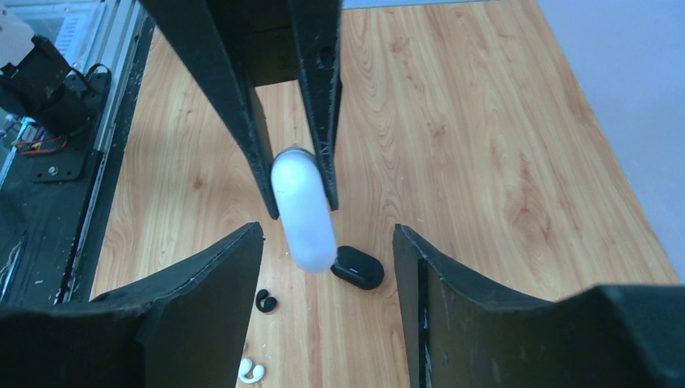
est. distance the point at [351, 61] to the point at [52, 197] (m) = 0.483
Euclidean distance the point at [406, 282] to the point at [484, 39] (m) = 0.613
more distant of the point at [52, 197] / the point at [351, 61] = point at [351, 61]
